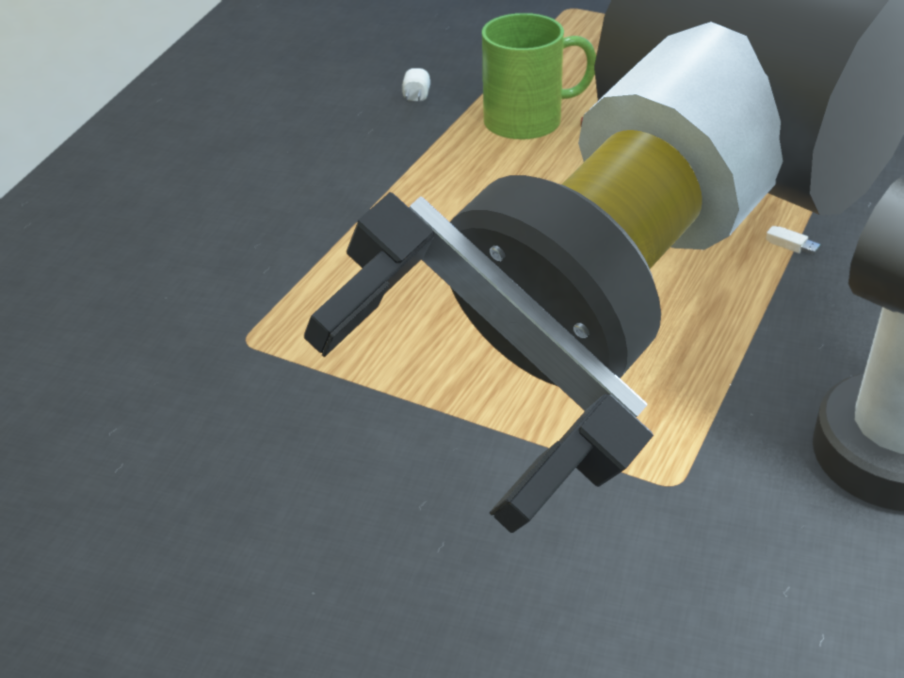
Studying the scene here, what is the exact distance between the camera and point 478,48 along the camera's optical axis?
51.35 inches

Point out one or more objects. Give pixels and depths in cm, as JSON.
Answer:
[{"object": "plug", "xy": [791, 240], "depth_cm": 99.0}]

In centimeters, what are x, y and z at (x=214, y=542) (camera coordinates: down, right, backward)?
(13.6, -15.9, -76.9)

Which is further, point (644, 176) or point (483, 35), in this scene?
point (483, 35)

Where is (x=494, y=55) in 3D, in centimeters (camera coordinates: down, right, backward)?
(-27.2, 4.1, -110.3)

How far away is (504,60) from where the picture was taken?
3.607 feet

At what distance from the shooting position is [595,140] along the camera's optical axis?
398mm

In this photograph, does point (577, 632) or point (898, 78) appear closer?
point (898, 78)

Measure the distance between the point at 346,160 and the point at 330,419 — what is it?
363 millimetres

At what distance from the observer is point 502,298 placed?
349 millimetres

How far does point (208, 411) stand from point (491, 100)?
45.7 cm

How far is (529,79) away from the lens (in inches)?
43.59

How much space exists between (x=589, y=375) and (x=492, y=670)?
0.391 meters

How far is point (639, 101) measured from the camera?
371mm

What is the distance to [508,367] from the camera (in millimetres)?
892

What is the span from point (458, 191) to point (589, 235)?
76.0 cm

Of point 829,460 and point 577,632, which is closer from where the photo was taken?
point 577,632

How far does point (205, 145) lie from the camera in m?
1.161
